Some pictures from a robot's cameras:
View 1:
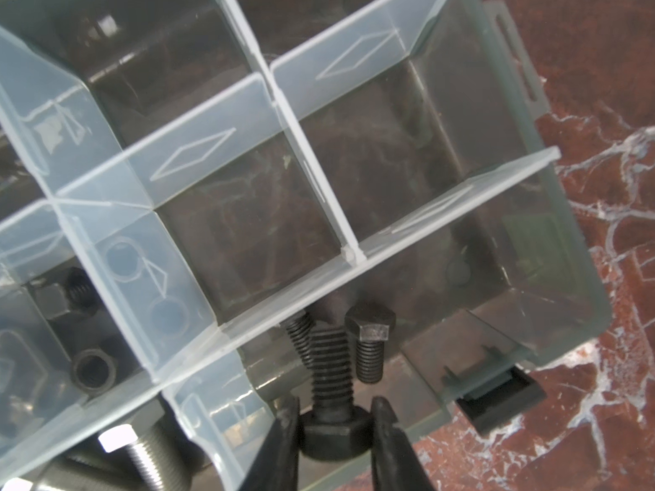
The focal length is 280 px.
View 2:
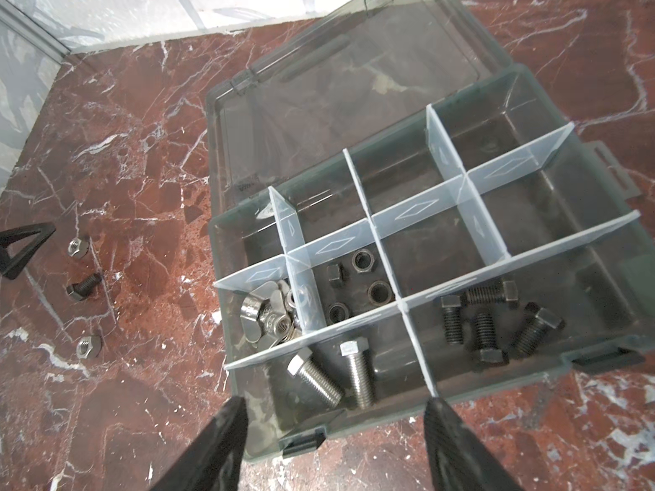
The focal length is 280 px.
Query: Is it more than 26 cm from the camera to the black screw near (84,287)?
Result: Yes.
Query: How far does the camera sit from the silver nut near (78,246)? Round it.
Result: 41 cm.
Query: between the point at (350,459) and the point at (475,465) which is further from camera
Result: The point at (350,459).
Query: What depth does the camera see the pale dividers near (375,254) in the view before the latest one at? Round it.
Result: 9 cm.
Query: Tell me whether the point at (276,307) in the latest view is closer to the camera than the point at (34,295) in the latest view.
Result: Yes.
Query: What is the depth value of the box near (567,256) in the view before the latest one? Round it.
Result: 11 cm.
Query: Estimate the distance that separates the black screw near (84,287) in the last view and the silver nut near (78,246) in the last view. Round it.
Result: 8 cm.
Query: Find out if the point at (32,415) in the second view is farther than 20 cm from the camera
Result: Yes.
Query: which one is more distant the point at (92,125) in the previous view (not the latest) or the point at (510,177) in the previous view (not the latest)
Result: The point at (92,125) in the previous view (not the latest).
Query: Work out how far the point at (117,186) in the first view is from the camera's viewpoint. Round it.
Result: 10 cm.
